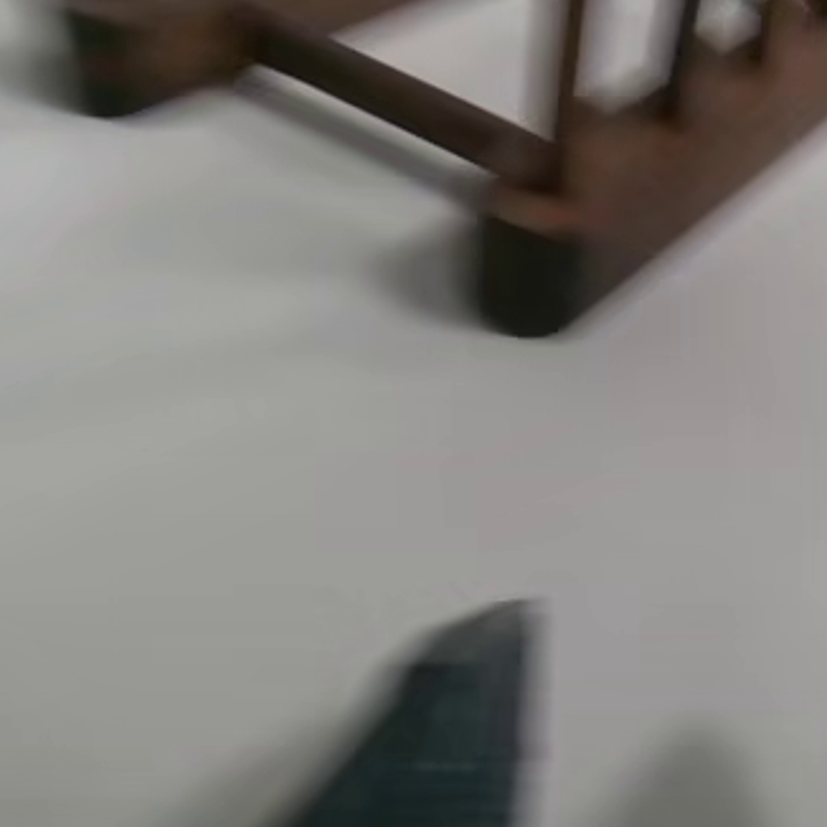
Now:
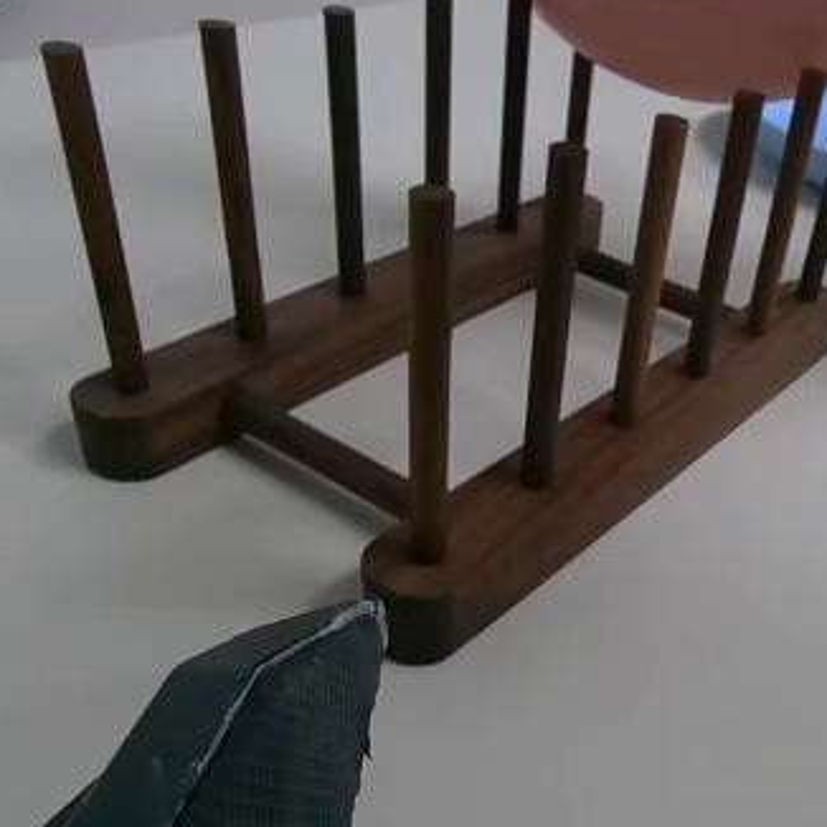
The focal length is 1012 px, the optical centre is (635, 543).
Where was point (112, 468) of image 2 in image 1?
[85, 96]
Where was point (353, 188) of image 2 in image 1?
out of view
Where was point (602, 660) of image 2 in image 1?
[762, 342]
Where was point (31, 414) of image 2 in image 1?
out of view
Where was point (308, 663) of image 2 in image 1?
on the gripper
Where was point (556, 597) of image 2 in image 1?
[690, 270]
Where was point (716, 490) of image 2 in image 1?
out of view
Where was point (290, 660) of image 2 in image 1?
on the gripper
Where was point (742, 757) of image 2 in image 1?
out of view
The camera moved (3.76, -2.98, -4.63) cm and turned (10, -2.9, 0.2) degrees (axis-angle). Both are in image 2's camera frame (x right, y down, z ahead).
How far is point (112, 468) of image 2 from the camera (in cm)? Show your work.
In image 1: (85, 96)
Lens distortion: small
Without the rotation = (85, 96) rotated by (-10, 2.9, -0.2) degrees = (177, 304)
Disparity in y = 304 - 468 = -164 px
Pixels from centre = 304 - 543 = -239 px
Depth = (focal length * move down - pixels from centre * move ahead) / disparity = (1012 * (-2.98) - (-239) * (-4.63)) / (-164) = (-3015.76 - 1106.57) / (-164) = -4122.33 / (-164) = 25.1 cm
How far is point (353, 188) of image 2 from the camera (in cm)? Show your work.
In image 1: out of view, so can't triangulate
Depth: about 28.0 cm
